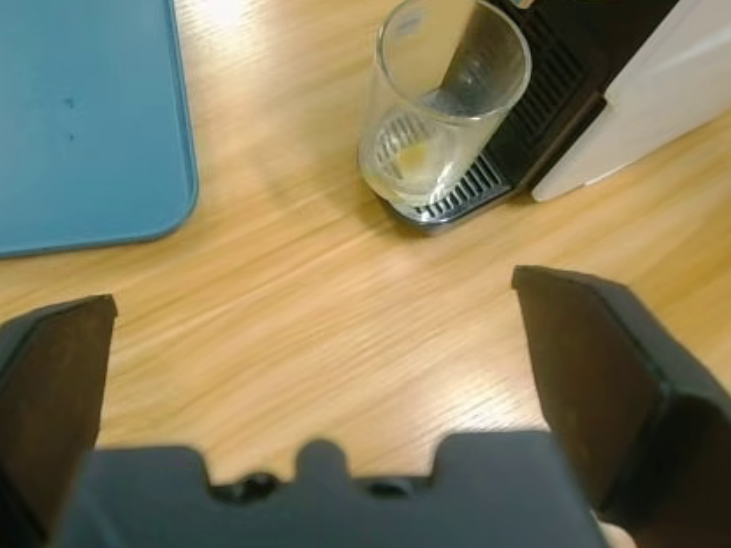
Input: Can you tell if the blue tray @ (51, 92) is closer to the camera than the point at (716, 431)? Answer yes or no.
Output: No
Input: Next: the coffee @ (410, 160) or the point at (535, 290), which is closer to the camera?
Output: The point at (535, 290)
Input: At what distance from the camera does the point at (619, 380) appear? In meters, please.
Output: Roughly 0.087 meters
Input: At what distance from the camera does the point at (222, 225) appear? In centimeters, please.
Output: Roughly 31.9 centimeters
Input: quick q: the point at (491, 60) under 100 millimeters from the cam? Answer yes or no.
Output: No
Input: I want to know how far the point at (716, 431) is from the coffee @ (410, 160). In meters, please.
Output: Roughly 0.220 meters
